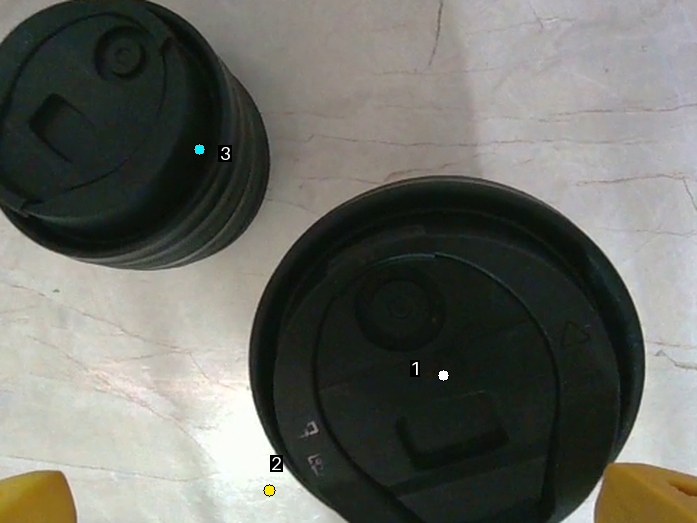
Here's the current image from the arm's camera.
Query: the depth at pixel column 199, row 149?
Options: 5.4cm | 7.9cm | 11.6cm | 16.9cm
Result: 16.9cm
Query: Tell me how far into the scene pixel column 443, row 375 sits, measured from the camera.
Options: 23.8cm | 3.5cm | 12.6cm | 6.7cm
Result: 12.6cm
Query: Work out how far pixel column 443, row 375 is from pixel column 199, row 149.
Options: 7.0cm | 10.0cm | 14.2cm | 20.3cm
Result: 10.0cm
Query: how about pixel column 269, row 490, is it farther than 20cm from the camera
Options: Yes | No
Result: Yes
